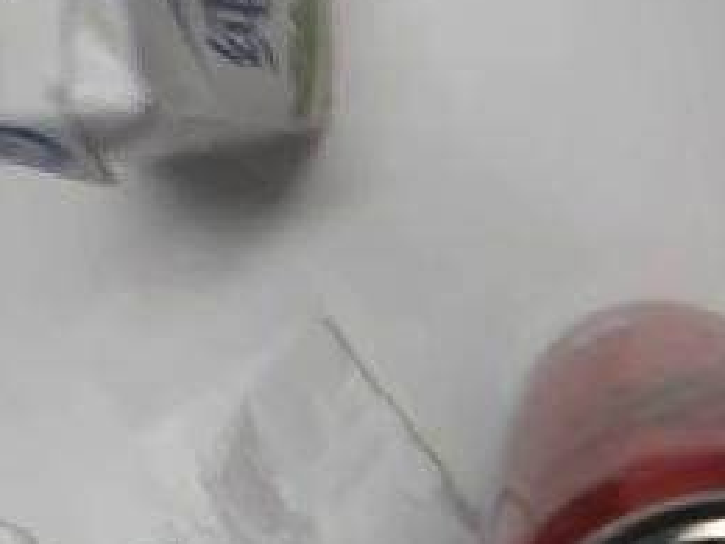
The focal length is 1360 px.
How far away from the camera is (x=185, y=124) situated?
19.4cm

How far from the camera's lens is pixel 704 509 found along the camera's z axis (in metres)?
0.13

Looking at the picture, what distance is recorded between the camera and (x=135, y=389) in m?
0.29

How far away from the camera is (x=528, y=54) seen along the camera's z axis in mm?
270

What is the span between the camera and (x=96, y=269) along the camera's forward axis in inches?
11.33

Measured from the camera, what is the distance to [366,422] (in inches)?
10.76

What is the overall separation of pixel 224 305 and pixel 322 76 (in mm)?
51

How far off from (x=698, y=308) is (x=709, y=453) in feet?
0.45

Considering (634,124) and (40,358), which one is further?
(40,358)

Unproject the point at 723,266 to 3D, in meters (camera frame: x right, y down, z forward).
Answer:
(0.071, -0.001, 0.266)

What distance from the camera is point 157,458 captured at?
0.28 meters

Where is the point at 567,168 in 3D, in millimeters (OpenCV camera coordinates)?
(40, -20, 270)

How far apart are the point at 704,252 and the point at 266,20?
0.10 metres

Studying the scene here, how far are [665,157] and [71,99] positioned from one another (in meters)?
0.13

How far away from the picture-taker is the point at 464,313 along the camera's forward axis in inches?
10.84

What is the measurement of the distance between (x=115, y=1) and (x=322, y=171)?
0.10m

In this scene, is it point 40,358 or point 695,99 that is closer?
point 695,99

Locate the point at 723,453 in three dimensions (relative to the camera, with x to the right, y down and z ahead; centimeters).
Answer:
(3.6, 1.8, 13.4)

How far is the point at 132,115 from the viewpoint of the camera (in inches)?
7.02

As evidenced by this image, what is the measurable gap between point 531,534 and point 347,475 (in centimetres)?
13.3
